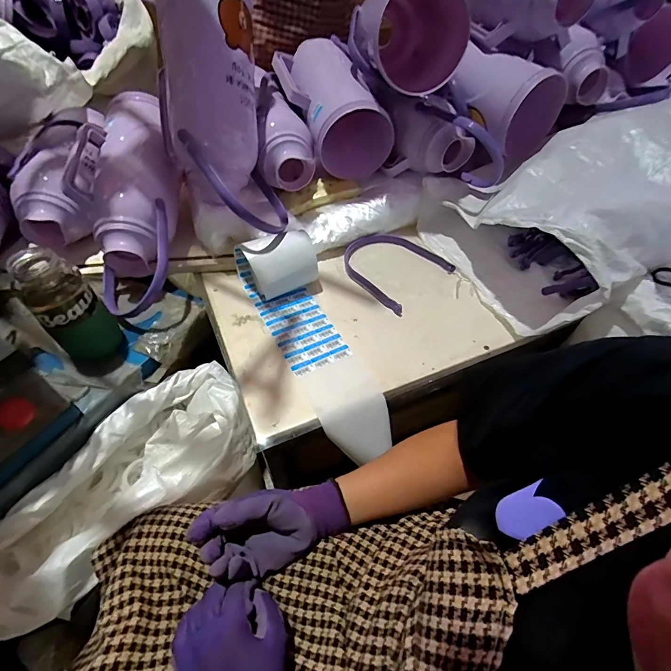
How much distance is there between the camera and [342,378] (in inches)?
23.47

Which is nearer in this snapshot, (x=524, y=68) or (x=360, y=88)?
(x=360, y=88)

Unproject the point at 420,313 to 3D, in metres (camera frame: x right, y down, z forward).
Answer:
(0.162, -0.042, 0.708)

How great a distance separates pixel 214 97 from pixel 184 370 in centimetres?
46.4

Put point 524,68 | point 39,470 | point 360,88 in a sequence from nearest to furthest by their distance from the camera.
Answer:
point 39,470 < point 360,88 < point 524,68

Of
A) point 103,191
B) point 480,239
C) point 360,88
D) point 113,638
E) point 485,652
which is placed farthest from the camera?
point 480,239

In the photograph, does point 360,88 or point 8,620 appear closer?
point 8,620

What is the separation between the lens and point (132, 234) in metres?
0.642

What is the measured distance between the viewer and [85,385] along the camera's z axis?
22.62 inches

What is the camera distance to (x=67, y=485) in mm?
545

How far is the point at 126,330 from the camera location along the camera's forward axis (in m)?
0.659

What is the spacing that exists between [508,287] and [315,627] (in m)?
0.679

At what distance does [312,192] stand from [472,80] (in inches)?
33.07

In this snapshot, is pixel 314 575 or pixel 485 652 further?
pixel 314 575

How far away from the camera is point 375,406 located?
0.577 meters

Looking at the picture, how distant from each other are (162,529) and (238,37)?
742 millimetres

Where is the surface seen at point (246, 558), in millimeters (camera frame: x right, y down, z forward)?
(-104, 259, 431)

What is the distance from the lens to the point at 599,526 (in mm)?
215

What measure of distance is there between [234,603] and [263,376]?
30.3 centimetres

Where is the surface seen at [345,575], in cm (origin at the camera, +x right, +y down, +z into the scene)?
(1.2, 28.7, 44.4)

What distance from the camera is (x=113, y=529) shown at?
490 mm

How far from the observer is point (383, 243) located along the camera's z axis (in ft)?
2.770

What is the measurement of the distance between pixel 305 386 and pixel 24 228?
1.896 ft
